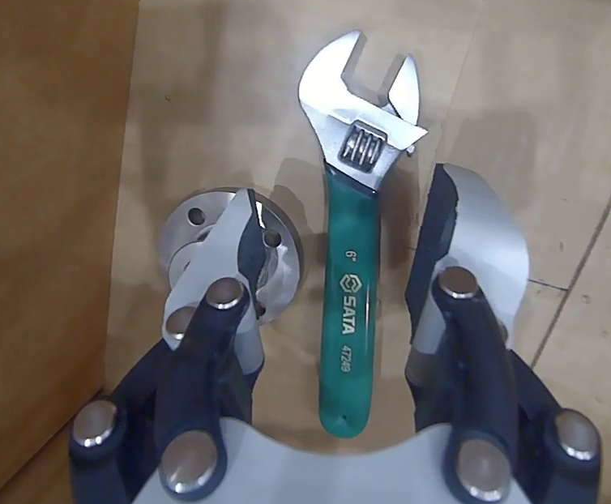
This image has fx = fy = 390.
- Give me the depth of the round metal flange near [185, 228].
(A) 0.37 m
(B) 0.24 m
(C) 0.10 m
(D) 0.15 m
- D
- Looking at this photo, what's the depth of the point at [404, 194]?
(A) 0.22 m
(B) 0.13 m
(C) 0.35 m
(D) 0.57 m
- B
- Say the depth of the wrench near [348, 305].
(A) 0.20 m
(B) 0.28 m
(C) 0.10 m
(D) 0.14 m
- D
